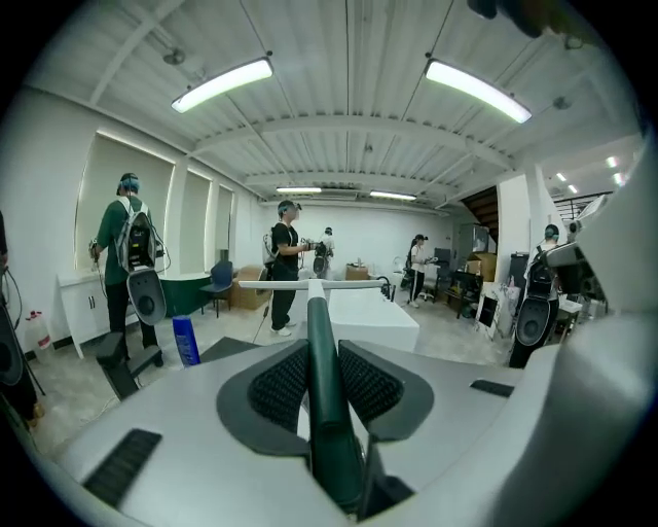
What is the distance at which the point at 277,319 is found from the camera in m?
1.875

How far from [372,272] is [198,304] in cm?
468.4

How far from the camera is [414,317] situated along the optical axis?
2.619m

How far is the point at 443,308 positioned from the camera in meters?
3.062

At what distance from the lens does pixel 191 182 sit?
2.361 meters

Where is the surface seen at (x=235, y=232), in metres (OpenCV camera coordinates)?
(-2.597, -0.888, 4.027)

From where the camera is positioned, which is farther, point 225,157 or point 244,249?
point 244,249

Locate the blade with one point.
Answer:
(350, 286)

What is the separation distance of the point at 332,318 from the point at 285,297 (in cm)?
80.1

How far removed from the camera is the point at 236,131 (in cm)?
179.6

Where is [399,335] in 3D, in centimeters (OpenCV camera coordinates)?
(59.0, 58.7, 113.8)

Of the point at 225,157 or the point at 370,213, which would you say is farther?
the point at 370,213

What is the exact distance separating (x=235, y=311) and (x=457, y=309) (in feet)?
15.096

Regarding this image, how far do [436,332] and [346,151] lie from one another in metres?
3.519

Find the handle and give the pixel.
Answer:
(327, 412)

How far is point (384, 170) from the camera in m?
3.140

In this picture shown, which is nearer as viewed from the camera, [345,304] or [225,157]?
[345,304]

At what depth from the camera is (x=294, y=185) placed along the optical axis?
408.5cm

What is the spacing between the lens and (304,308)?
115.22 inches
